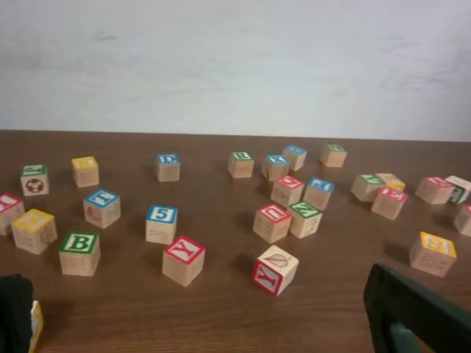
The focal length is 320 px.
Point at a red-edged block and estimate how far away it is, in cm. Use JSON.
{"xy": [184, 253], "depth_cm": 30.4}
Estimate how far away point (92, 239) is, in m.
0.31
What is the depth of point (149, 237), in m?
0.35
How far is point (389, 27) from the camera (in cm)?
57.4
